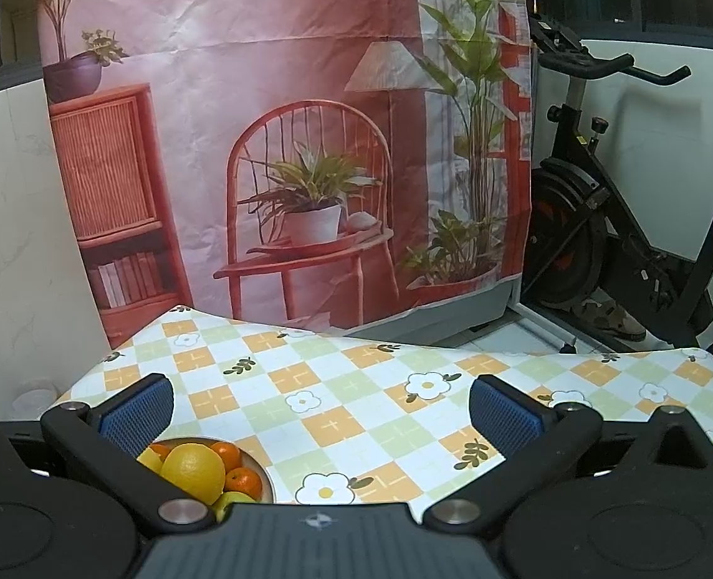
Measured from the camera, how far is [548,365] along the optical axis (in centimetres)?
58.6

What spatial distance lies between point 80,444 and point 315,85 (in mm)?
997

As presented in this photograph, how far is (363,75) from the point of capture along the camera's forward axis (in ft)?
3.240

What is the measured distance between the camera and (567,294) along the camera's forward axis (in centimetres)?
144.8

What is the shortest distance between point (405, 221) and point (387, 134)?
0.773ft

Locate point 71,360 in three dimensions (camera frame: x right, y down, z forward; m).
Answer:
(-0.838, 0.222, 1.176)

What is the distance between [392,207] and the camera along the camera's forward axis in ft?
3.815

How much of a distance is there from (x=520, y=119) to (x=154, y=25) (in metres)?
1.025

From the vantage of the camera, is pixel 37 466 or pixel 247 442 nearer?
pixel 37 466

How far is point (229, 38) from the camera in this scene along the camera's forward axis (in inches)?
32.30

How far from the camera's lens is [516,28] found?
1.128 m

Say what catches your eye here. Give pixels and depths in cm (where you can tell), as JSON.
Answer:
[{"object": "large yellow fruit", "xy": [194, 470], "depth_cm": 34.5}, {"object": "exercise bike", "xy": [634, 240], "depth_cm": 105.4}, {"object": "green fruit", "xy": [231, 498]}, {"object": "checked tablecloth", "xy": [372, 395], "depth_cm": 55.9}]

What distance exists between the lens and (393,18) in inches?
37.97

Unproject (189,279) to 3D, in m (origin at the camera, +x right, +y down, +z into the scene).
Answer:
(-0.366, -0.019, 0.974)

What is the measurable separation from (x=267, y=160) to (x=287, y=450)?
0.674 meters

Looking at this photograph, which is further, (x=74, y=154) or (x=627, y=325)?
(x=627, y=325)

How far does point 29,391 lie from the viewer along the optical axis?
1.146 meters

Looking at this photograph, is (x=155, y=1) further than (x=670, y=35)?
No
